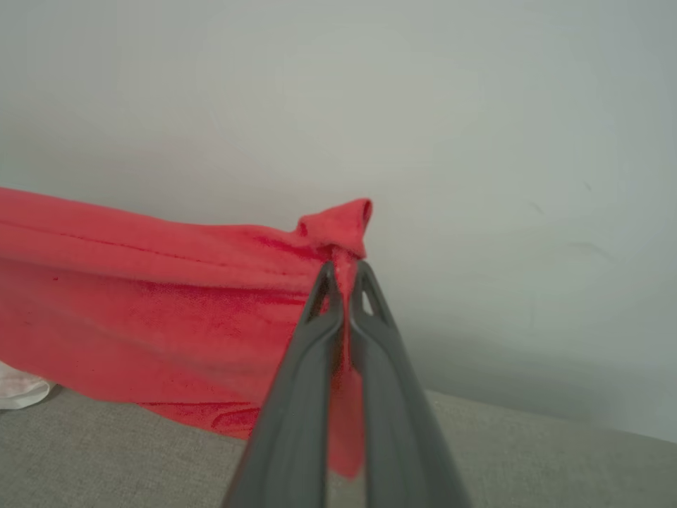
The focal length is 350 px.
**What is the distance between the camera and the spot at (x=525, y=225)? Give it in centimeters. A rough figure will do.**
Roughly 26 cm from the viewpoint.

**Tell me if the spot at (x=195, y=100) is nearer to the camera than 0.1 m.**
No

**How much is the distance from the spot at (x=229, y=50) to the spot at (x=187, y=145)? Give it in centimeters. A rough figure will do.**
8 cm

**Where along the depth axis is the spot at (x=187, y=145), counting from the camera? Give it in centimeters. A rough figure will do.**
The spot at (x=187, y=145) sits about 26 cm away.

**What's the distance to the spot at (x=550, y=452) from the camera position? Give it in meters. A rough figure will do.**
It's roughly 0.25 m from the lens.

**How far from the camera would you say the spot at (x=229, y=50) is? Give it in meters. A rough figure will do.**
Somewhere near 0.25 m.

